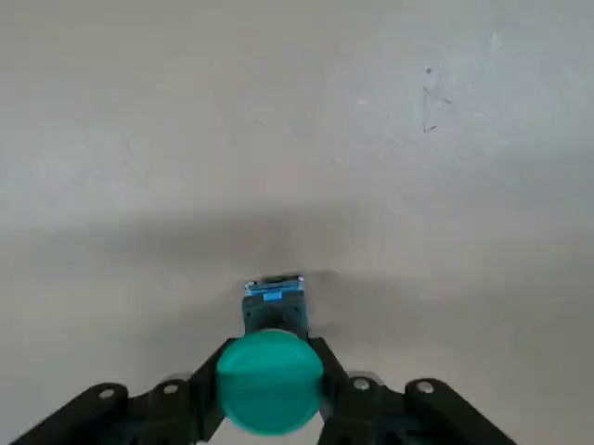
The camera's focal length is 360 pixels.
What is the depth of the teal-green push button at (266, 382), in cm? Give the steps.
Physical span ≈ 3.6 cm
Endpoints: (217, 382), (320, 382)
Span in pixels = 320 − 217 = 103 px
Depth = focal length × physical span ÷ span in pixels = 360 × 3.6 ÷ 103 = 12.6 cm
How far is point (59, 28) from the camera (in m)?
0.192
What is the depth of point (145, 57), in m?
0.190
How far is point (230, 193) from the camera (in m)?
0.197
